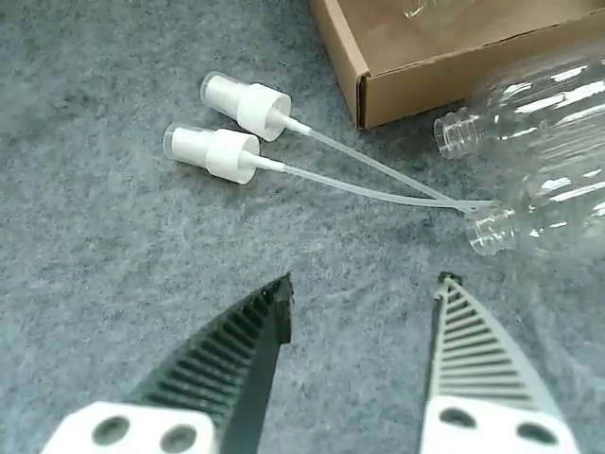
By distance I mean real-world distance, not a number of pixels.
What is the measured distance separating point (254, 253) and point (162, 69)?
0.12 meters

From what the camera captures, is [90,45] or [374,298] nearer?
[374,298]

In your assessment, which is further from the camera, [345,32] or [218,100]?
[218,100]

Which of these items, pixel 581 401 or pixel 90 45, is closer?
pixel 581 401

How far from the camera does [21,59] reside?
0.25 metres

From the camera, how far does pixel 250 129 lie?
7.85 inches

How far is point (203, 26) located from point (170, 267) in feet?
0.44

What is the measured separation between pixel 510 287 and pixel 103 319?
0.18 meters

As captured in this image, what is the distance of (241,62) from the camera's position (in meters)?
0.23

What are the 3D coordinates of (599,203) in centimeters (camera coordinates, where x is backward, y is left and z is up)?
(-18.1, -12.6, 1.0)

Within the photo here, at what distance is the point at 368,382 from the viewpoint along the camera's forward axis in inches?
6.75

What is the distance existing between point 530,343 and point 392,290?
5.6cm

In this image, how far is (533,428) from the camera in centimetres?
7.7

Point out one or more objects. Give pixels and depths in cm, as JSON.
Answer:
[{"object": "table", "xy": [114, 237], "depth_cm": 20.4}]

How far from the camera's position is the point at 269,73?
222 mm

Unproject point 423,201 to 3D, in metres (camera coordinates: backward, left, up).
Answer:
(-0.189, -0.054, 0.011)

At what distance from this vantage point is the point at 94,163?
0.22m

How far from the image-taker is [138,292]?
19.4cm
